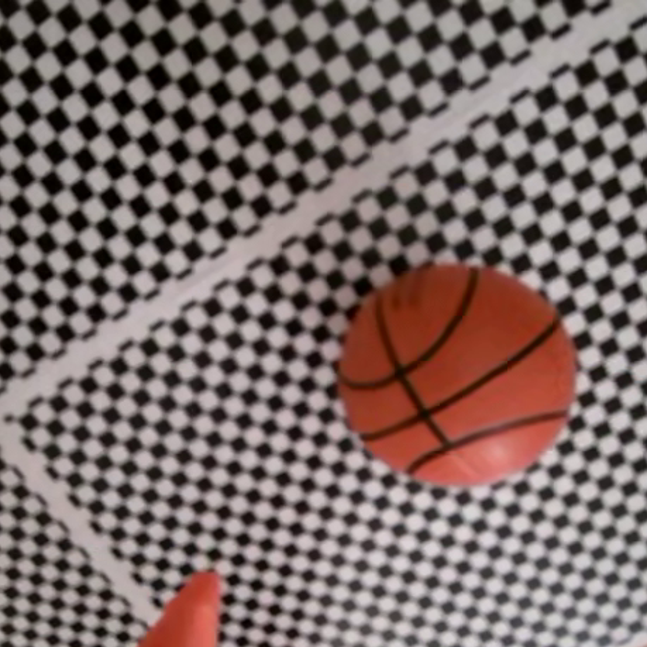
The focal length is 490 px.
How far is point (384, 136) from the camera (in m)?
0.15
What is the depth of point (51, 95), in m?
0.16
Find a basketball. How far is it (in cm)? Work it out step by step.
Pixel: (460, 372)
Endpoints: (457, 265), (457, 484)
Apparent size = 484 - 265 = 219 px
Real size ≈ 5.7 cm
Depth = focal length * real size / apparent size = 490 * 5.7 / 219 = 12.8 cm
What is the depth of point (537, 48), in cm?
14.6
